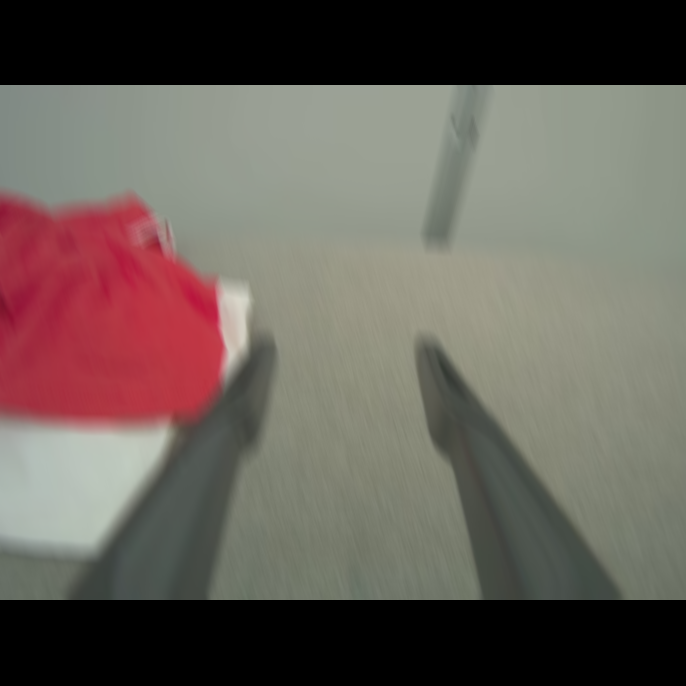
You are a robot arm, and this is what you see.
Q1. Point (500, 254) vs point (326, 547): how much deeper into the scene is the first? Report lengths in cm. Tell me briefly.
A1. 31.1 cm behind.

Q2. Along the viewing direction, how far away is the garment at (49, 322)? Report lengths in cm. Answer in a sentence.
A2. It's roughly 21.7 cm from the lens.

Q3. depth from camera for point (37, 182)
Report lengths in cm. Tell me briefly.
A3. About 66.9 cm from the camera.

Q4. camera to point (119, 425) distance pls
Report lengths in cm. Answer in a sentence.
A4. It's roughly 20.2 cm from the lens.

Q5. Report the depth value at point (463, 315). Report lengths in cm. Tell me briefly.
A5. Roughly 32.4 cm from the viewpoint.

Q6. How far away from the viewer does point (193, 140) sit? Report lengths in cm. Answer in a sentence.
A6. I'd say 64.9 cm.

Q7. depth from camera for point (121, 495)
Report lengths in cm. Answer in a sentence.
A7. The depth is 17.3 cm.

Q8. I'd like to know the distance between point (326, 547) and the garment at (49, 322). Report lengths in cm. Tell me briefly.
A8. Around 22.0 cm, point to point.

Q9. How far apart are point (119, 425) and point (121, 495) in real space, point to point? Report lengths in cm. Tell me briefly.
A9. Straight line: 4.5 cm.

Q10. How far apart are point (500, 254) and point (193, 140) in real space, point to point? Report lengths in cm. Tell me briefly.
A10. Looks like 60.0 cm.

